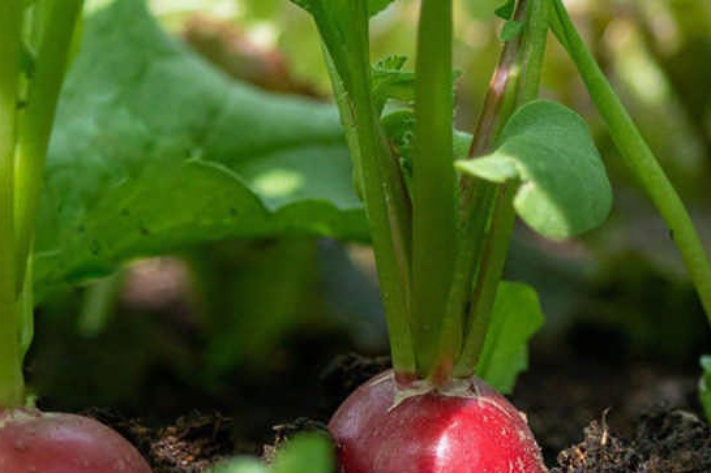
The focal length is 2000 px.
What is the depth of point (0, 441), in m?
0.273
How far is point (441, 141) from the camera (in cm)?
28.2
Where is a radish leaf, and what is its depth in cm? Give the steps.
Pixel: (548, 170)
Edges: (509, 119), (595, 226)
Size in pixels = √((595 − 509)² + (226 − 119)²) = 137 px
Actual size ≈ 1.8 cm
Distance = focal length × actual size / size in pixels = 2000 × 1.8 / 137 = 26.3 cm
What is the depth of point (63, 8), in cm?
28.7
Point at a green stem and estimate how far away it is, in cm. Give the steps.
Pixel: (372, 172)
Edges: (322, 3), (411, 375)
Size in pixels = √((411 − 322)² + (375 − 3)²) = 382 px
Actual size ≈ 5.6 cm
Distance = focal length × actual size / size in pixels = 2000 × 5.6 / 382 = 29.3 cm
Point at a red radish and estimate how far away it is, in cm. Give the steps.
Pixel: (436, 452)
Edges: (332, 434), (543, 468)
Size in pixels = √((543 − 332)² + (468 − 434)²) = 214 px
Actual size ≈ 3.1 cm
Distance = focal length × actual size / size in pixels = 2000 × 3.1 / 214 = 29.0 cm
